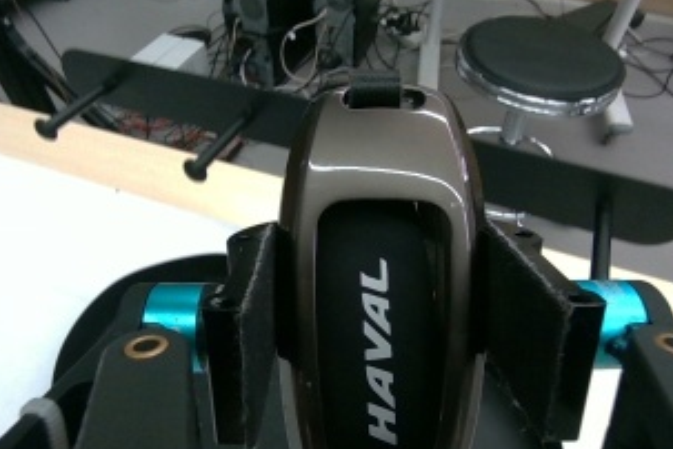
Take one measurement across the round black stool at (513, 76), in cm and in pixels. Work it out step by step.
Real size ≈ 29.4 cm
Opposite edges: (457, 62), (609, 102)
Apparent size = √((609 − 457)² + (102 − 62)²) = 157 px
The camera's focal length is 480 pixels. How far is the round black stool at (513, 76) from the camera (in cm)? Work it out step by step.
Depth = focal length × real size ÷ apparent size = 480 × 29.4 ÷ 157 = 89.9 cm
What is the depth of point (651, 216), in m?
0.16
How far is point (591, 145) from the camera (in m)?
1.61
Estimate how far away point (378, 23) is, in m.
1.95
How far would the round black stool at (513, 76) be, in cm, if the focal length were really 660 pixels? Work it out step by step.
Depth = focal length × real size ÷ apparent size = 660 × 29.4 ÷ 157 = 123.6 cm
